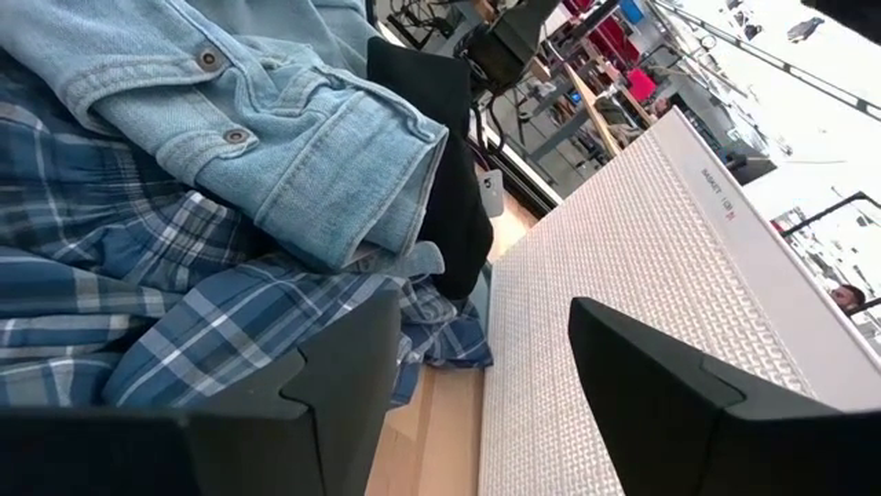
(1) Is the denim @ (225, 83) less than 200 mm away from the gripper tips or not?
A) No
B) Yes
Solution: B)
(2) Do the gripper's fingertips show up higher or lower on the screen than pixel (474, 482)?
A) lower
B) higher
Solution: B)
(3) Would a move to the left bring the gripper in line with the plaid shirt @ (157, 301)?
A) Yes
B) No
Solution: A)
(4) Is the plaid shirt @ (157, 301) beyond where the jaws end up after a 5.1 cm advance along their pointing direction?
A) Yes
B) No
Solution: B)
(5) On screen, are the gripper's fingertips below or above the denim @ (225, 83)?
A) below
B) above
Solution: A)
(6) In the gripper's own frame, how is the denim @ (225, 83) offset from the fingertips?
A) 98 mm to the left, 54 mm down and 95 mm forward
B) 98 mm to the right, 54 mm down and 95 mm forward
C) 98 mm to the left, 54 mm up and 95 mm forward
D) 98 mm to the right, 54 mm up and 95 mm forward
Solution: C)
